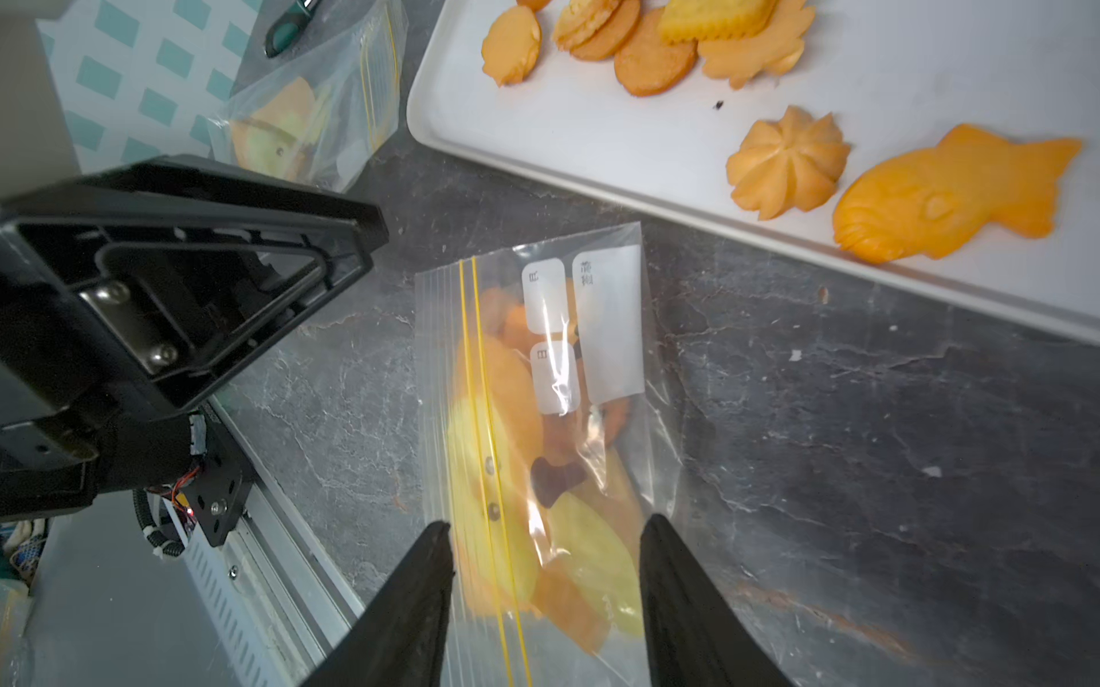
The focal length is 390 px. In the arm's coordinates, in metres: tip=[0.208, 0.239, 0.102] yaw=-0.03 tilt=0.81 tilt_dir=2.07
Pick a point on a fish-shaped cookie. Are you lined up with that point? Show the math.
Fish-shaped cookie: at (918, 206)
Spot straight below the gripper: (635, 495)
Gap right in the image ≈ 0.105 m
Gap up in the image ≈ 0.097 m
Image right, in the arm's axes = (cos(yaw), sin(yaw)) = (cos(-0.03), sin(-0.03)) = (1.000, -0.030)
Image up, in the arm's axes = (-sin(yaw), cos(yaw)) = (0.030, 1.000)
Move = gap right * image right + gap up * image up = 0.105 * (1.000, -0.030) + 0.097 * (0.030, 1.000) = (0.108, 0.094) m
New position = tip + move = (0.208, 0.239) + (0.108, 0.094) = (0.316, 0.333) m
Length of the move = sqrt(0.108^2 + 0.094^2) = 0.143 m
Lined up (within 0.02 m)? 0.143 >= 0.02, so no
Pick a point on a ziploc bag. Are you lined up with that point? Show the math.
Ziploc bag: at (303, 127)
Spot straight below the gripper: (635, 495)
Gap right in the image ≈ -0.291 m
Gap up in the image ≈ 0.275 m
Image right, in the arm's axes = (cos(yaw), sin(yaw)) = (cos(-0.03), sin(-0.03)) = (1.000, -0.030)
Image up, in the arm's axes = (-sin(yaw), cos(yaw)) = (0.030, 1.000)
Move = gap right * image right + gap up * image up = -0.291 * (1.000, -0.030) + 0.275 * (0.030, 1.000) = (-0.283, 0.284) m
New position = tip + move = (0.208, 0.239) + (-0.283, 0.284) = (-0.075, 0.523) m
Length of the move = sqrt((-0.283)^2 + 0.284^2) = 0.401 m
Lined up (within 0.02 m)? 0.401 >= 0.02, so no
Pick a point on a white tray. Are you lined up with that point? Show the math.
White tray: at (911, 67)
Spot straight below the gripper: (635, 495)
Gap right in the image ≈ 0.115 m
Gap up in the image ≈ 0.158 m
Image right, in the arm's axes = (cos(yaw), sin(yaw)) = (cos(-0.03), sin(-0.03)) = (1.000, -0.030)
Image up, in the arm's axes = (-sin(yaw), cos(yaw)) = (0.030, 1.000)
Move = gap right * image right + gap up * image up = 0.115 * (1.000, -0.030) + 0.158 * (0.030, 1.000) = (0.120, 0.155) m
New position = tip + move = (0.208, 0.239) + (0.120, 0.155) = (0.328, 0.394) m
Length of the move = sqrt(0.120^2 + 0.155^2) = 0.196 m
Lined up (within 0.02 m)? 0.196 >= 0.02, so no
